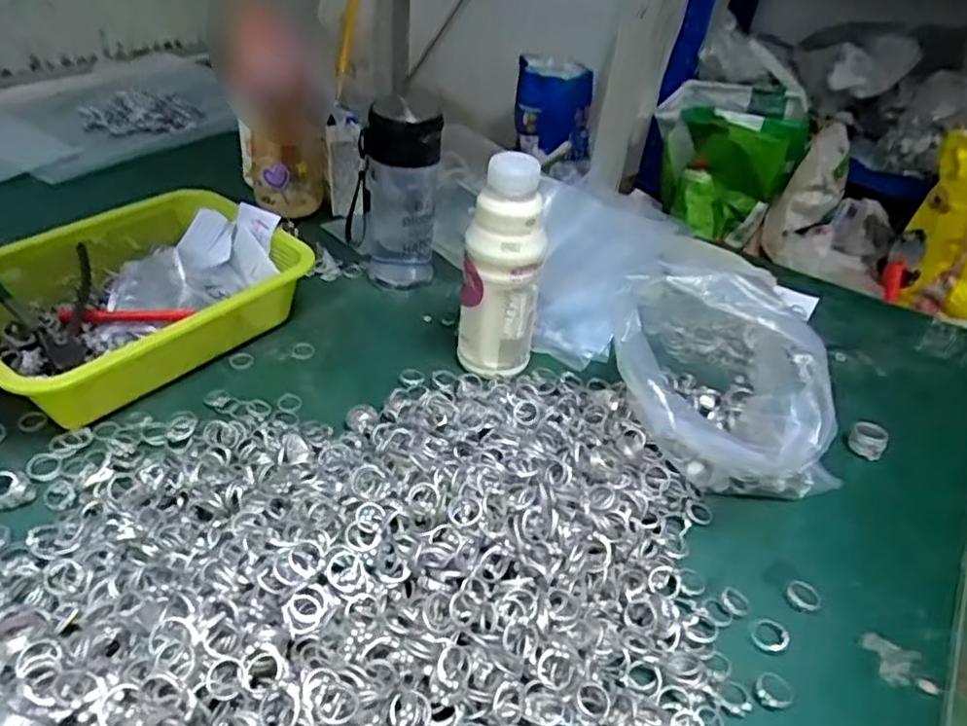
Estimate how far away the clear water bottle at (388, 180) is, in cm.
71.1
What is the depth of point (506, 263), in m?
0.57
